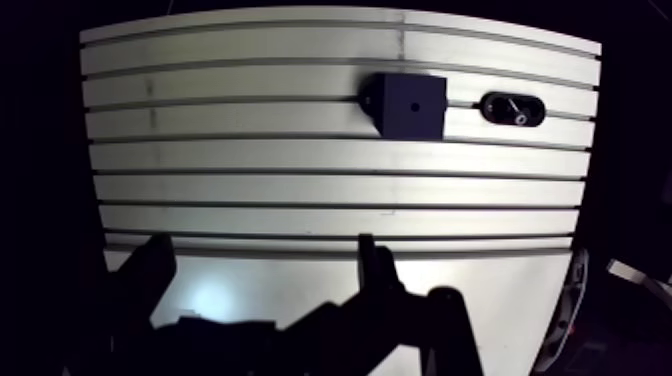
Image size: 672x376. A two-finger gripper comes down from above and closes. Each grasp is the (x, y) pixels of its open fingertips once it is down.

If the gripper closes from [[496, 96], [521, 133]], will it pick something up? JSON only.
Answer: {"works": true}

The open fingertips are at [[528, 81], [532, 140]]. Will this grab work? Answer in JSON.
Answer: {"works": true}

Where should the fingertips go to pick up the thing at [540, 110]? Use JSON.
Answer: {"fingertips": [[514, 139], [526, 85]]}

